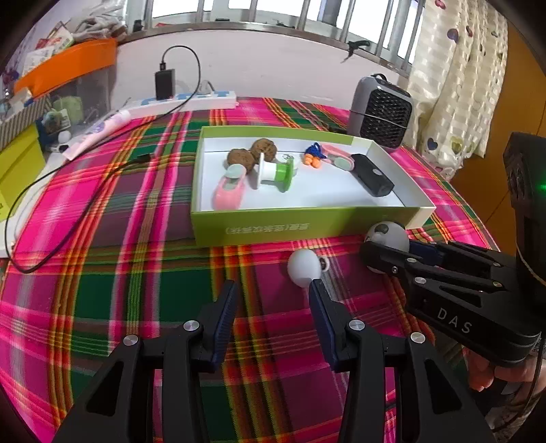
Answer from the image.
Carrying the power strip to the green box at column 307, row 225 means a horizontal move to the right in the frame.
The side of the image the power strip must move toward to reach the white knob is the right.
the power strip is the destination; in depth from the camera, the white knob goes farther
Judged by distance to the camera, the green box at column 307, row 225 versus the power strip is closer.
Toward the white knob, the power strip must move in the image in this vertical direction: down.
